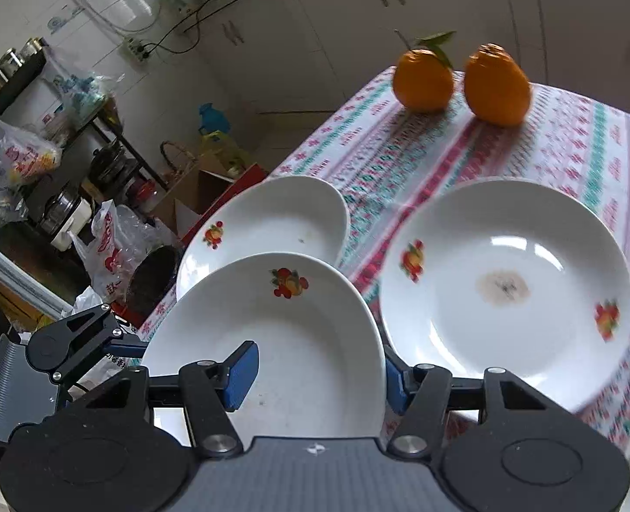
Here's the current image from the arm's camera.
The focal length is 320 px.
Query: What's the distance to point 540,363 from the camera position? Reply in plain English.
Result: I'd estimate 16.3 centimetres.
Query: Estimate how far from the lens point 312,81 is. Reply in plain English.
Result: Close to 129.8 centimetres.
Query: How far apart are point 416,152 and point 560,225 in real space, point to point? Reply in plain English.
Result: About 17.8 centimetres, straight-line.
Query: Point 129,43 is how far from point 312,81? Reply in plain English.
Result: Just about 99.2 centimetres.
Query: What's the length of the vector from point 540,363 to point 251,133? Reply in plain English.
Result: It's about 187.0 centimetres.
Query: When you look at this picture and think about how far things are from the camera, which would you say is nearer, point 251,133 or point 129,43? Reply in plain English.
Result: Point 129,43 is closer.
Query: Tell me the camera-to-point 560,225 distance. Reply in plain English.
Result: 19.3 centimetres, roughly.
